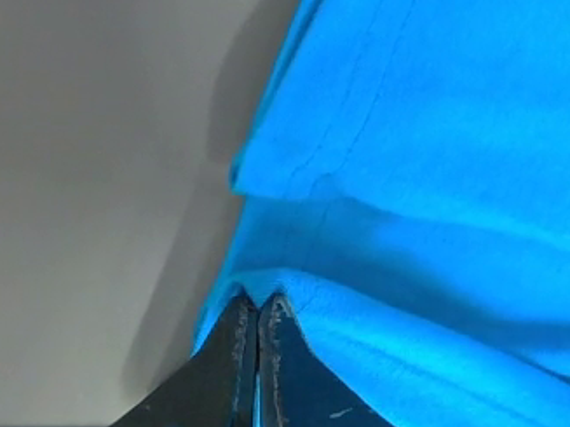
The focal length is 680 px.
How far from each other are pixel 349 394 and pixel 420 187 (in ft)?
0.226

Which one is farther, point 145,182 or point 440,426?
point 440,426

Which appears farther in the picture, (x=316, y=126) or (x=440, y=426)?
(x=440, y=426)

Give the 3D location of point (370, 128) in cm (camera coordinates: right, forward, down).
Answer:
(1.8, 14.6, -1.8)

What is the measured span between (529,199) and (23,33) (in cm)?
11.5

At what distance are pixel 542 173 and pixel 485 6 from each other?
1.55 inches

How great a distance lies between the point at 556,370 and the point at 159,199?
0.109m

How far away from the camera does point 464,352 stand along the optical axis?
16.7 cm

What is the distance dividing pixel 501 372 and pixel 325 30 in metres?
0.095

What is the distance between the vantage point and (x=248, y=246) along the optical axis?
15.7cm

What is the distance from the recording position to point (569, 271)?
0.167 m

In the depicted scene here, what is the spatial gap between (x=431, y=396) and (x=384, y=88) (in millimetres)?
79

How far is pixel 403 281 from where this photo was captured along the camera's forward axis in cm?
16.3

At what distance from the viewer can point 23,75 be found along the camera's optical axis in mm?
141

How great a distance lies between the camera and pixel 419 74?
0.145m

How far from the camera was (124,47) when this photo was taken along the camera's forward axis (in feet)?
0.466

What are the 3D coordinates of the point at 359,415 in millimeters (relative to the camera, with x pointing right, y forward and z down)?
(9, 85, 25)

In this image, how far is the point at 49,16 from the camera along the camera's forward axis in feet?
0.449

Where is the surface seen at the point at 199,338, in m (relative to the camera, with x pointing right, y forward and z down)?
(-0.022, 0.172, 0.032)

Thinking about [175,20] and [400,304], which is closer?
[175,20]

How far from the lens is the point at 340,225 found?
158mm
